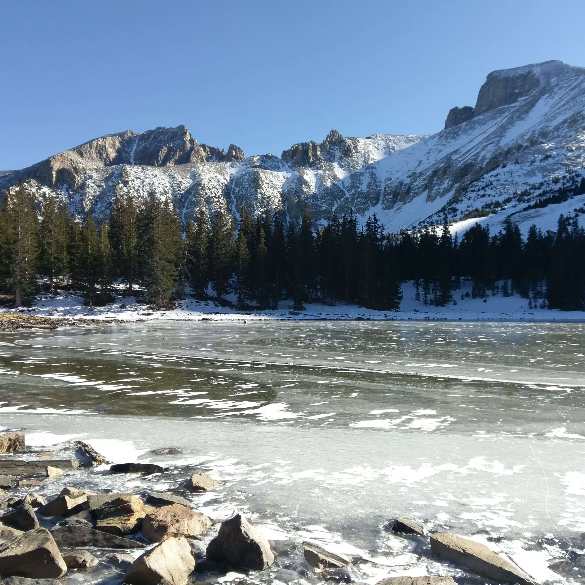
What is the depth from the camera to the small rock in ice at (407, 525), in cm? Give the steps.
Edge pixels: (392, 524), (423, 528)
Actual span across the view ≈ 25.6 cm
Apparent span = √((423 - 392)² + (528 - 524)²) = 31 px
Focal length ≈ 480 px
Depth = focal length × actual span / apparent span = 480 × 25.6 / 31 = 396.4 cm
